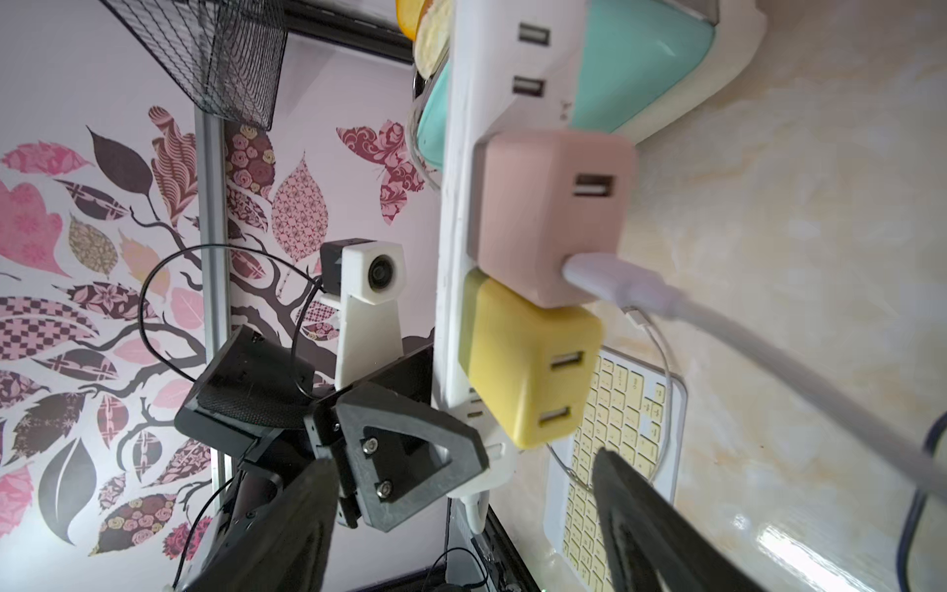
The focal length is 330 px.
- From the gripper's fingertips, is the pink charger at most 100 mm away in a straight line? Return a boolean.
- true
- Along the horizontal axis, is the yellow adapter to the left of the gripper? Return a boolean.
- false
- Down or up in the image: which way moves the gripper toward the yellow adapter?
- up
